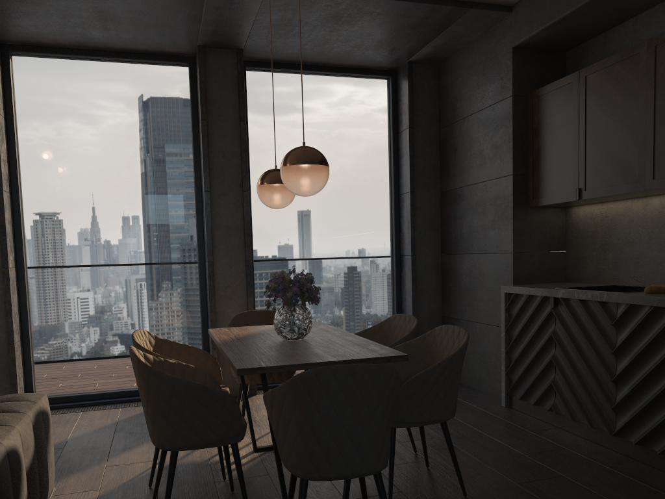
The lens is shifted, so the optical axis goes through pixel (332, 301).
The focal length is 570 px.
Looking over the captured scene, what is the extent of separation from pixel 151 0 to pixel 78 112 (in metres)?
1.36

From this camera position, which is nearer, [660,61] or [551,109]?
[660,61]

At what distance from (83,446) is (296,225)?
268 centimetres

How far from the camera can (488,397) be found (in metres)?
4.82

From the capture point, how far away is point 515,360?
4.32 meters

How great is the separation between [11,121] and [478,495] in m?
4.51

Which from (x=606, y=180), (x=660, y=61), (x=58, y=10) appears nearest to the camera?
(x=660, y=61)

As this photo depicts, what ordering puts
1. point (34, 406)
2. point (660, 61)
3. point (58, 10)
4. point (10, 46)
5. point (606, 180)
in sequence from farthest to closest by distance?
point (10, 46)
point (58, 10)
point (606, 180)
point (660, 61)
point (34, 406)

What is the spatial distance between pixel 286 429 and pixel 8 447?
1.04 meters

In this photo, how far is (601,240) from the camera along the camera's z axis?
4.22 metres

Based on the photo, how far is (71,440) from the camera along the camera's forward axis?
13.1ft

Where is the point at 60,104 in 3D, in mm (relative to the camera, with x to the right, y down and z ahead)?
(-2274, -1649, 4797)

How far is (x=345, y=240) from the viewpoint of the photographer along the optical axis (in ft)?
18.4

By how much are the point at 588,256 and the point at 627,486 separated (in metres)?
1.98

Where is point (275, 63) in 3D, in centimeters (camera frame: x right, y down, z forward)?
(-53, -218, 525)

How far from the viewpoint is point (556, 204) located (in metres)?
4.31

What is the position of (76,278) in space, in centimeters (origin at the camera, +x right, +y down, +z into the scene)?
(-220, -20, 492)

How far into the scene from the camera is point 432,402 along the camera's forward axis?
2.76 metres

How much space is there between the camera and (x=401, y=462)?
3365mm

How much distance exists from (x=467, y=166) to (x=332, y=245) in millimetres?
1446

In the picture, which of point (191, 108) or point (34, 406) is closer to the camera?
point (34, 406)

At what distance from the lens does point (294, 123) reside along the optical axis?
5374 millimetres
